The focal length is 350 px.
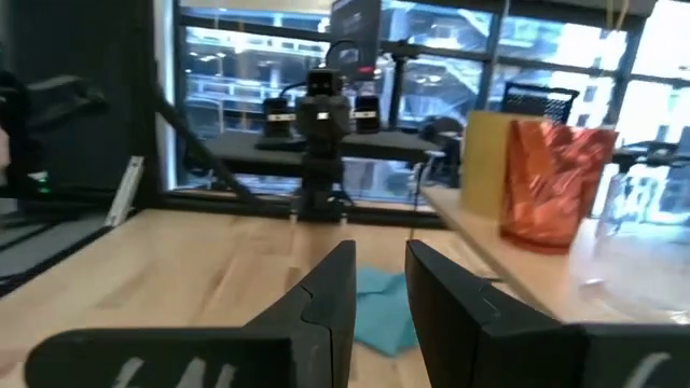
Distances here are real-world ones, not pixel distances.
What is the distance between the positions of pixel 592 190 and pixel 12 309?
603 millimetres

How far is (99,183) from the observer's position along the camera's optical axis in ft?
2.536

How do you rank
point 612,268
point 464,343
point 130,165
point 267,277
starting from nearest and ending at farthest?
point 464,343, point 612,268, point 267,277, point 130,165

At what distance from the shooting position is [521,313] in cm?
6.2

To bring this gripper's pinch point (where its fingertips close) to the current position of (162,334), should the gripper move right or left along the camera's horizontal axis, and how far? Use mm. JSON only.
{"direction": "left", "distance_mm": 29}

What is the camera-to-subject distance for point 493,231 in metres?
0.356

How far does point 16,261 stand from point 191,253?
0.723 feet

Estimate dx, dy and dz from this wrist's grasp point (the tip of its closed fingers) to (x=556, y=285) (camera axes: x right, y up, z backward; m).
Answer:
(0.139, -0.047, -0.144)

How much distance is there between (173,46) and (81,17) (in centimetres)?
100.2

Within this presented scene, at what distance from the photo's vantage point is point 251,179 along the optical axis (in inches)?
43.57

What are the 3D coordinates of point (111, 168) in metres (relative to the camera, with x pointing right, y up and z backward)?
(-0.739, 0.082, -1.066)

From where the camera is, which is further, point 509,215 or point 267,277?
point 267,277

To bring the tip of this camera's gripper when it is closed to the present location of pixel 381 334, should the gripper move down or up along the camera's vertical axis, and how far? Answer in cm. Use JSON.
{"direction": "down", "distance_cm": 13.8}

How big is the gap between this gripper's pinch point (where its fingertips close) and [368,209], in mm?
715

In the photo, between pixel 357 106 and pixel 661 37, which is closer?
pixel 357 106

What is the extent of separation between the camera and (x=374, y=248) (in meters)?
0.652

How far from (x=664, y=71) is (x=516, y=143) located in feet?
15.758

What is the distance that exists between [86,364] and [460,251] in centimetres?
69.4

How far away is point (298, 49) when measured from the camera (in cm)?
342.2

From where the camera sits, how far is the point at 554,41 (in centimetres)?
359.2

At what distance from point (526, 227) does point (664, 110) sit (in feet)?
15.696

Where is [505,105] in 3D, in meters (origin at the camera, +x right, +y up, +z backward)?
(0.973, 0.571, -2.203)

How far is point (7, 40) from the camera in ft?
7.687

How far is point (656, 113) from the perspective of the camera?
3725mm

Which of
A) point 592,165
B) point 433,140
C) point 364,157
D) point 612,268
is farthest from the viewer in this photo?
point 433,140

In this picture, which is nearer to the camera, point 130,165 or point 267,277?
point 267,277

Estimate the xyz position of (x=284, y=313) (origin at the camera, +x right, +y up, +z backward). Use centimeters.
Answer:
(-1.2, -2.1, -6.1)
